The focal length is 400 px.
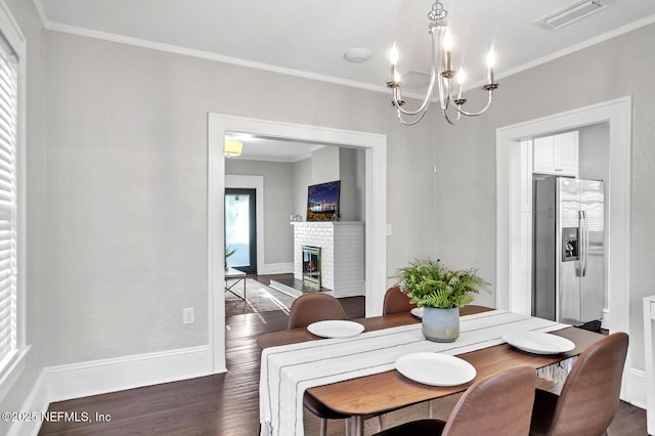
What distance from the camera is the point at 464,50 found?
304cm

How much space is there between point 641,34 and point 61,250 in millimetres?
4105

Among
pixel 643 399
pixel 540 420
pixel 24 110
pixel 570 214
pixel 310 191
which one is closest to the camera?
pixel 540 420

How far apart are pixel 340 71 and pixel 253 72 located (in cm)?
75

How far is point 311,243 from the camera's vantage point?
7.12 meters

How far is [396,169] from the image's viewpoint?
4004mm

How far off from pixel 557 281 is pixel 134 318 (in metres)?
3.89

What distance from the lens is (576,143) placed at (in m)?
4.68

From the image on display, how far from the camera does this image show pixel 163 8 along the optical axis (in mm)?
2469

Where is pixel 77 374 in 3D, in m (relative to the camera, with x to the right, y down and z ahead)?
(-1.71, 1.07, 2.72)

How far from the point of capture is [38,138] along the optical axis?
2.47 metres

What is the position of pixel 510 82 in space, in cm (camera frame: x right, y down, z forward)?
(160, -119, 348)

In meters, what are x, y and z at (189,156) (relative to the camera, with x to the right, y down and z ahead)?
(-1.07, -0.48, 3.09)

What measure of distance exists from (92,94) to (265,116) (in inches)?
49.6

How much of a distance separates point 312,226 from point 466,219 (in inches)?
141

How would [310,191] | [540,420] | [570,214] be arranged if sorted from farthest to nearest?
[310,191] > [570,214] > [540,420]

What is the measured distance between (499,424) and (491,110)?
3124mm

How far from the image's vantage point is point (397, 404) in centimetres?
122

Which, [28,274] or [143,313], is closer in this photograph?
[28,274]

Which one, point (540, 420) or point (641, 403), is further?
point (641, 403)

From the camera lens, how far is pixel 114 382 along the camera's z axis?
2.83 m

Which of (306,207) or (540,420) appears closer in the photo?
(540,420)

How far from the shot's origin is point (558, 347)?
1.65m
